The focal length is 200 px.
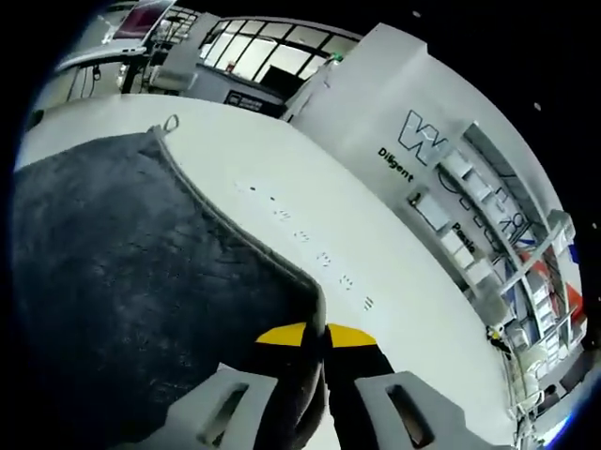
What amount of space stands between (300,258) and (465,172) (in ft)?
6.68

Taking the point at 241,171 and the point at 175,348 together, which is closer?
the point at 175,348

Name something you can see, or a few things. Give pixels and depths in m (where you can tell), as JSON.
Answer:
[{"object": "bare bench", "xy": [377, 245], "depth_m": 0.395}, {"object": "towel", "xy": [122, 281]}]

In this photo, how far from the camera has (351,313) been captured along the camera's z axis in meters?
0.21

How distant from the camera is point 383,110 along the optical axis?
1.95 m

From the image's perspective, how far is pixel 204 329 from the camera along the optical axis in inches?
4.05

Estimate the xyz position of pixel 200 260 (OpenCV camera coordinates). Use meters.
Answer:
(-0.088, 0.021, 0.140)

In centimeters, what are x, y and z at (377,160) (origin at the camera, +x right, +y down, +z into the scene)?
(81.2, -89.0, 221.3)

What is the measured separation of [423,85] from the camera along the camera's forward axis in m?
1.63

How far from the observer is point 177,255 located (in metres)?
0.13

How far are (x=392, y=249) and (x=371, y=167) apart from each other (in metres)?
2.10

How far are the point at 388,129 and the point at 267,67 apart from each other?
3.00 meters

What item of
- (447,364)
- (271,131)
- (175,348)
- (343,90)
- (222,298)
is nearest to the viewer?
(175,348)

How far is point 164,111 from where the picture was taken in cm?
28.3

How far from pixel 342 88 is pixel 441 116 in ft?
4.17

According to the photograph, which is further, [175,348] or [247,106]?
[247,106]

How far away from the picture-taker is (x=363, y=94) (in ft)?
6.29

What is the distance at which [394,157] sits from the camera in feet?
6.93
